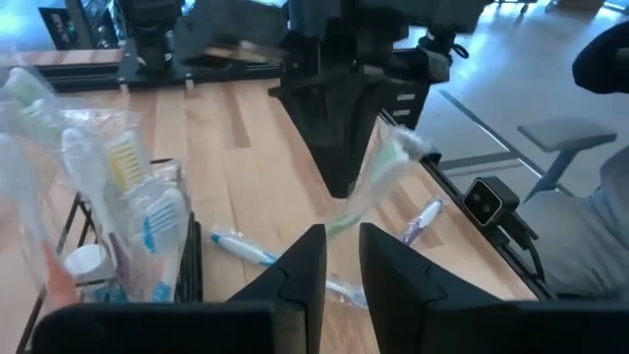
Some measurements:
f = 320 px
Query: Please report the distance between the lens and the spot at 280,180.
1: 416 millimetres
2: 864 millimetres
3: 3737 millimetres
4: 1797 millimetres
Result: 1
Query: Estimate the camera's range to the spot at 548,89.
1: 1374 millimetres
2: 699 millimetres
3: 2703 millimetres
Result: 3
Query: does the camera sit more than 80 millimetres from the spot at 321,105
1: No
2: Yes
Result: 2
Query: Give the depth of the spot at 505,43 relative to the camera.
1: 3542 millimetres
2: 1040 millimetres
3: 1919 millimetres
4: 563 millimetres
Result: 1
Query: Distance between the spot at 505,43 and the spot at 280,180 please
1: 5906 millimetres
2: 1981 millimetres
3: 2852 millimetres
4: 4104 millimetres
Result: 4
Query: What's the z-distance of the spot at 94,61 from the camera?
1: 620 millimetres
2: 331 millimetres
Result: 1
Query: The spot at 418,245 is how far from the camera?
1: 2938 millimetres
2: 1453 millimetres
3: 718 millimetres
4: 355 millimetres
Result: 4
Query: Would you say the spot at 509,91 sits under 5000 millimetres away from the camera?
1: Yes
2: No
Result: 1
